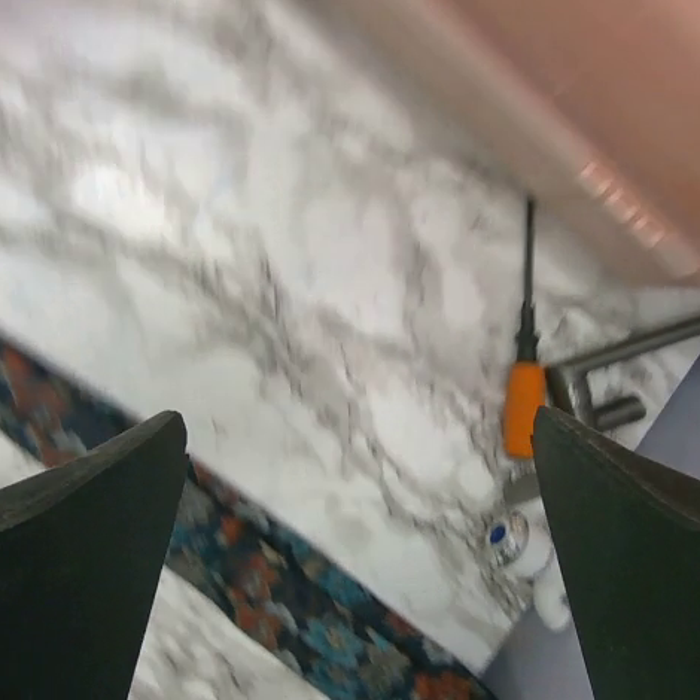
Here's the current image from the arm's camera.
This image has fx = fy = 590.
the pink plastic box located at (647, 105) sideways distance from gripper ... Right: 123 mm
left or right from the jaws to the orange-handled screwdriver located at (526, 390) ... Right
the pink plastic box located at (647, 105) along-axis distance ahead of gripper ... 161 mm
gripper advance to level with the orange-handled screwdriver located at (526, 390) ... 148 mm
